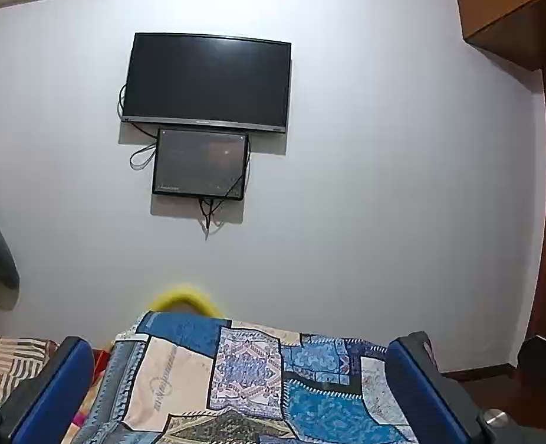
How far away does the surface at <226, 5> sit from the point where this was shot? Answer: Its depth is about 155 centimeters.
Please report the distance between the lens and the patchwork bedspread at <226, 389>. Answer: 75 centimeters, roughly.
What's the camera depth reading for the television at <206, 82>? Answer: About 149 centimeters.
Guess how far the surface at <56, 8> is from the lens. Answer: Depth: 142 centimeters.
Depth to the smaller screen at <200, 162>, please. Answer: Approximately 150 centimeters.
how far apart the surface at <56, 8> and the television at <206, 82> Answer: 99 centimeters
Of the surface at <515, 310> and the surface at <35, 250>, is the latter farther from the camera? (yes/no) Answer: no
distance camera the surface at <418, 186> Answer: About 174 centimeters.
